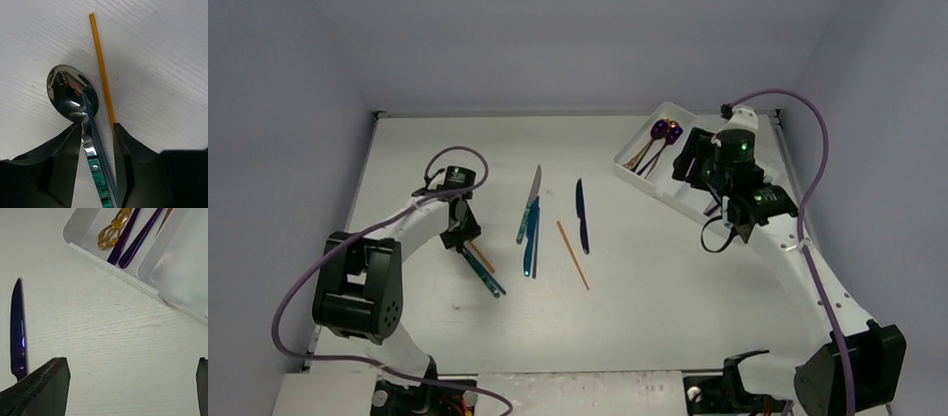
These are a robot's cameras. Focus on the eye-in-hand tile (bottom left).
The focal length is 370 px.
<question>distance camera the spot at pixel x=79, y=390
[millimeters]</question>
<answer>402 mm</answer>
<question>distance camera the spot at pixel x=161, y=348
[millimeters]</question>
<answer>378 mm</answer>
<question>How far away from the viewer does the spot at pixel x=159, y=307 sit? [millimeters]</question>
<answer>389 mm</answer>
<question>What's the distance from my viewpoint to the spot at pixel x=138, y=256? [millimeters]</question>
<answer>408 mm</answer>
